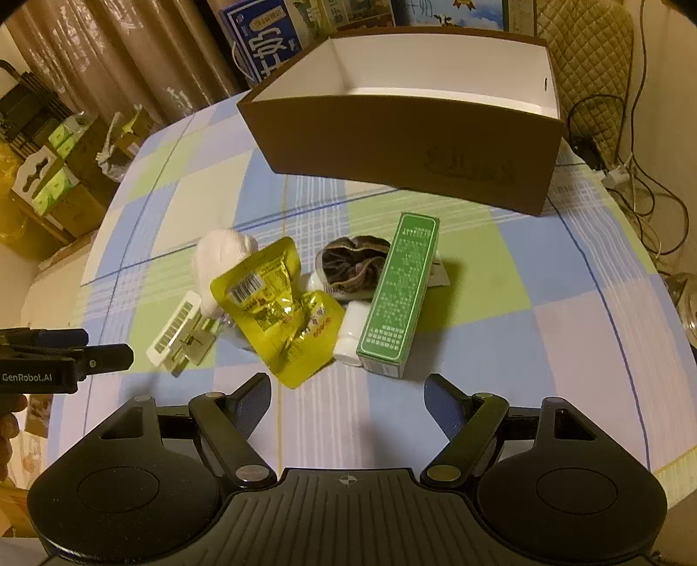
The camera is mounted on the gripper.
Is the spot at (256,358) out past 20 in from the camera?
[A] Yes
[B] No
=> B
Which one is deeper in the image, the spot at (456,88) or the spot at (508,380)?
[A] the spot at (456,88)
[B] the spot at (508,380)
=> A
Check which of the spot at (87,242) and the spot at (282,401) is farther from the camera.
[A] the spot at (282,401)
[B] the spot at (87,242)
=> B
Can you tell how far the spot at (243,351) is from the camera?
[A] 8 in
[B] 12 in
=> B
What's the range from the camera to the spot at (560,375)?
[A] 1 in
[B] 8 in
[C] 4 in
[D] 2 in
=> B
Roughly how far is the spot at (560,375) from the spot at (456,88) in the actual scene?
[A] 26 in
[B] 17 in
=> B
